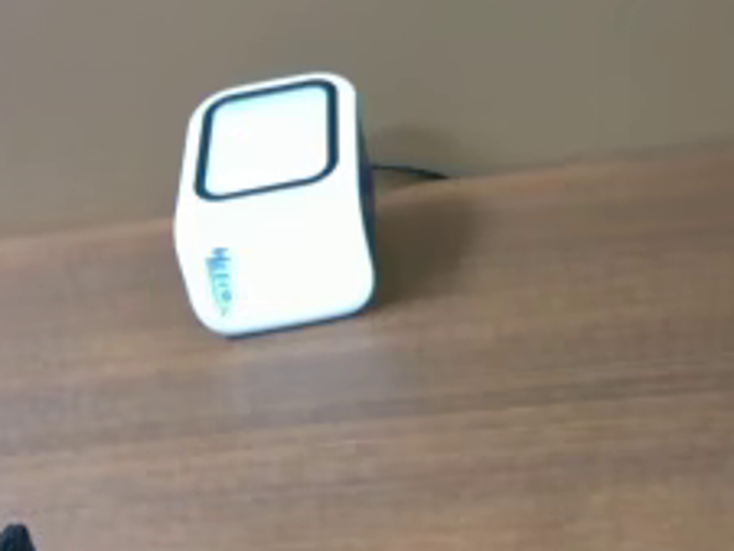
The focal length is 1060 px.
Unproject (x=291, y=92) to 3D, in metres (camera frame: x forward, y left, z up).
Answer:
(0.569, 0.037, 0.097)

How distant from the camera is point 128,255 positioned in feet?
2.16

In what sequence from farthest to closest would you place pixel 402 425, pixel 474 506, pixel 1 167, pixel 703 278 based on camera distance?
1. pixel 1 167
2. pixel 703 278
3. pixel 402 425
4. pixel 474 506

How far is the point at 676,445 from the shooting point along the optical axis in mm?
385

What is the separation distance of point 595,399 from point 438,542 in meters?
0.09

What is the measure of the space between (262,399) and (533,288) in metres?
0.14

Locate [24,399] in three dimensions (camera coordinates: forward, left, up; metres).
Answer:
(0.539, 0.157, -0.057)

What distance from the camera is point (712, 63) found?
0.58 metres

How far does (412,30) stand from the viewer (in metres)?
0.60

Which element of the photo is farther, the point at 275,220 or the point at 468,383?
the point at 275,220

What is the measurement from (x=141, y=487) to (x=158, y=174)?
0.28 meters

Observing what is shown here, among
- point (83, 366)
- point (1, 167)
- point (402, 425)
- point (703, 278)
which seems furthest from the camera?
point (1, 167)

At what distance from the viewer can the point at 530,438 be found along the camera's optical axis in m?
0.41

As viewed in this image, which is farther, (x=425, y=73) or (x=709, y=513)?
(x=425, y=73)

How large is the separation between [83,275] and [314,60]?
0.18 m

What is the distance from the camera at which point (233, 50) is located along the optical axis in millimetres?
633

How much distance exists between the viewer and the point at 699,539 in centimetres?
34.2

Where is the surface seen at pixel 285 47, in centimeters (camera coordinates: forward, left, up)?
(62.5, 4.5, 13.3)

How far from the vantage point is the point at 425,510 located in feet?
1.29

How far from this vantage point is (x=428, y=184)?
2.119 ft

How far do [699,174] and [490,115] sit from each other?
0.423 ft

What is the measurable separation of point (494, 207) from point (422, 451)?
211 millimetres

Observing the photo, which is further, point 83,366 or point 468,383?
point 83,366
